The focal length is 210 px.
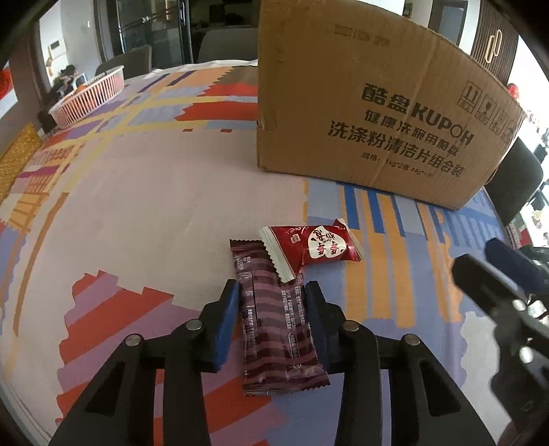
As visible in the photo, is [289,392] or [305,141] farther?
[305,141]

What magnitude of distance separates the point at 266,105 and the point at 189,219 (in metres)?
0.10

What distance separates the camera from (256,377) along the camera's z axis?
93mm

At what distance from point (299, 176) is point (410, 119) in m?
0.11

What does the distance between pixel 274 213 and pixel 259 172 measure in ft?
0.15

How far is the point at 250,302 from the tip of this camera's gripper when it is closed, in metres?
0.02

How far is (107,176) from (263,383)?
0.822 feet

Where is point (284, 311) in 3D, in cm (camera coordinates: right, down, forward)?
(0.7, 4.4, 11.4)

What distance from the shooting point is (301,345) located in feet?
0.34

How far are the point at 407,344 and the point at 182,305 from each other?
12.4 centimetres

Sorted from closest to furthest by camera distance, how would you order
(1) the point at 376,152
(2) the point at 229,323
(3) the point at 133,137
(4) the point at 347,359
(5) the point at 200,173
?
(4) the point at 347,359 < (2) the point at 229,323 < (1) the point at 376,152 < (5) the point at 200,173 < (3) the point at 133,137

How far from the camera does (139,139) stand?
21.8 centimetres

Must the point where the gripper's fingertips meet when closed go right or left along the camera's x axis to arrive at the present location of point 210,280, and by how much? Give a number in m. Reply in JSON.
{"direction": "left", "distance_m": 0.039}

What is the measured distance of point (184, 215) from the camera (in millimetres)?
156

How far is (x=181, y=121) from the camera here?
0.24 m

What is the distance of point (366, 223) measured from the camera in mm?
160

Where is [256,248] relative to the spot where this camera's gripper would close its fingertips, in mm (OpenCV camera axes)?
(-10, -25, 5)

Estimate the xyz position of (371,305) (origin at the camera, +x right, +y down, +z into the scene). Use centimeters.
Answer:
(6.6, 4.8, 12.4)

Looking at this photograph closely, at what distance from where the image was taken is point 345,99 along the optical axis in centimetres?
11.0

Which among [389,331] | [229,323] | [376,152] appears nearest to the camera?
[229,323]

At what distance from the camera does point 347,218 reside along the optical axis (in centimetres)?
16.1

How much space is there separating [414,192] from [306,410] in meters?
0.20

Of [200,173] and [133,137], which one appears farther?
[133,137]

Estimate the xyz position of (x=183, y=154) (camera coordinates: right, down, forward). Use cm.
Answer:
(-9.3, -8.3, 19.6)

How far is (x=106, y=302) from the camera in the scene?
0.373 feet

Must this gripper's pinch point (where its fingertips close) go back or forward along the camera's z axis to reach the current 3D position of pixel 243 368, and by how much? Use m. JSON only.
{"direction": "back", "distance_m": 0.028}

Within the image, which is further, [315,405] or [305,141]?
[305,141]
